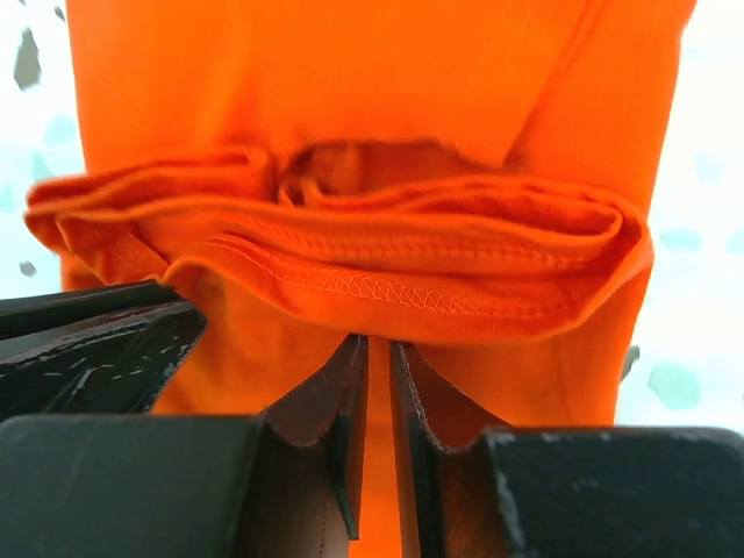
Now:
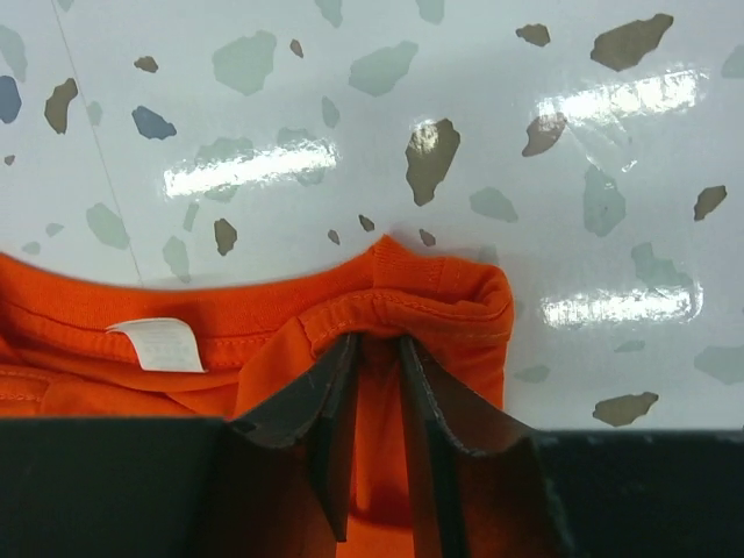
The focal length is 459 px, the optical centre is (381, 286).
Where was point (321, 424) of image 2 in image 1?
on the gripper
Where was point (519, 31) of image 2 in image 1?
out of view
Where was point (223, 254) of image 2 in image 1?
out of view
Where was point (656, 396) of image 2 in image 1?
out of view
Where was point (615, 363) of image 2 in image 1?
out of view
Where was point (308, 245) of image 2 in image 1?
out of view
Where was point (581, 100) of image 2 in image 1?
out of view
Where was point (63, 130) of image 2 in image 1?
out of view
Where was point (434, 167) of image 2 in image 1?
out of view
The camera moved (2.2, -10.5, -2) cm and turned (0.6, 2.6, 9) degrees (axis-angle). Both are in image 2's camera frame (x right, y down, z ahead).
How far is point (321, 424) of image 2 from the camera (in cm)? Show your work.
Match in image 1: it moves with the camera, so can't triangulate
Depth ≈ 7.7 cm
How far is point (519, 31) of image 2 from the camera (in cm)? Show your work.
Match in image 1: out of view, so can't triangulate
Depth ≈ 12.0 cm
